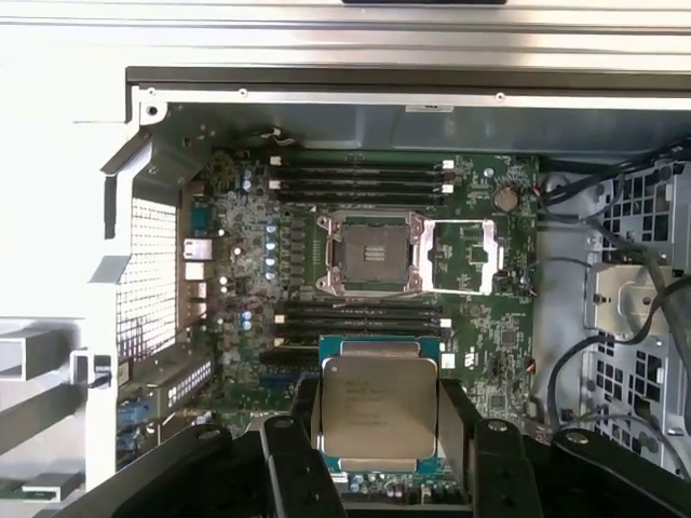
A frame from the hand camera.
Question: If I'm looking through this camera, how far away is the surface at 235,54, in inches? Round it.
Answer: 9 in

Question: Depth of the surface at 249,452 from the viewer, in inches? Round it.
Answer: 4 in

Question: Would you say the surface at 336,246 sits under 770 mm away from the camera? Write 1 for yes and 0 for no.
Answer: 1

